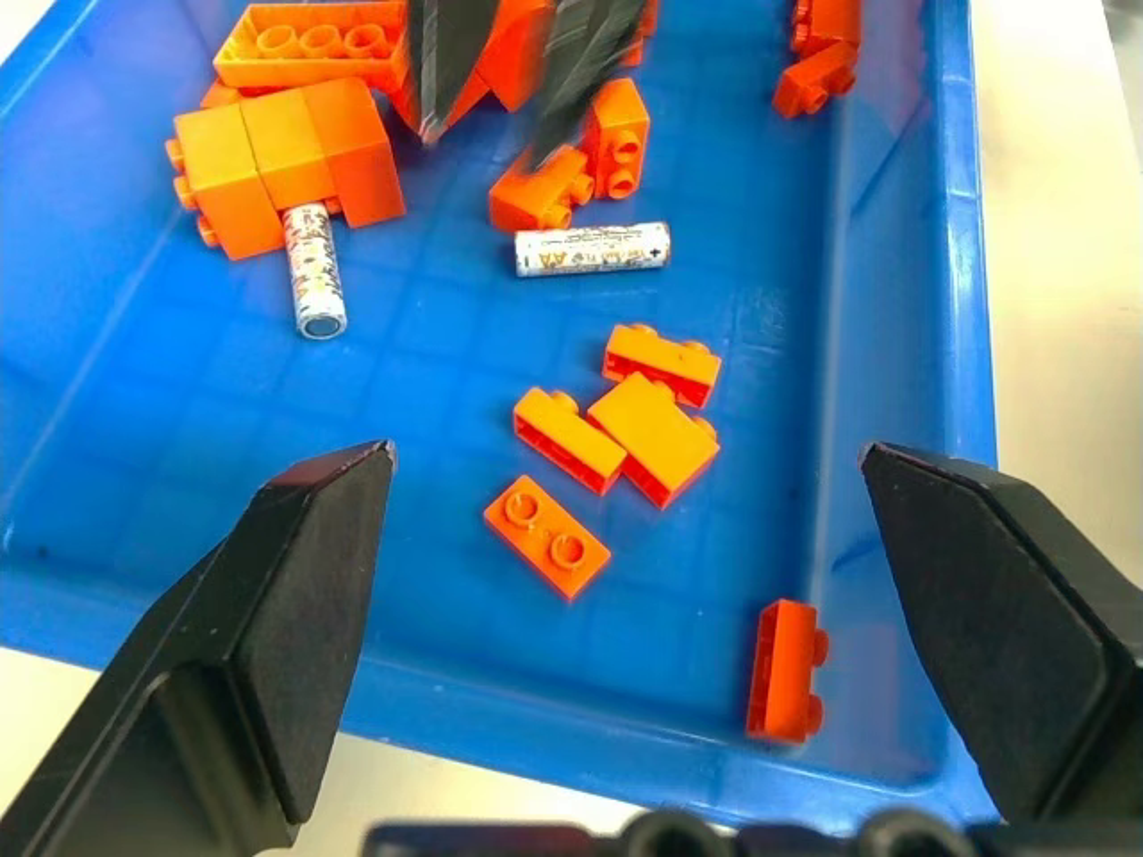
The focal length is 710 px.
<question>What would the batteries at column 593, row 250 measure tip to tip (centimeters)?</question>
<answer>4.5</answer>
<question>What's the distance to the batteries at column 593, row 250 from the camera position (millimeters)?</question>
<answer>204</answer>
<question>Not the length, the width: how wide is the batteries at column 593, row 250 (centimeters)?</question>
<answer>1.3</answer>
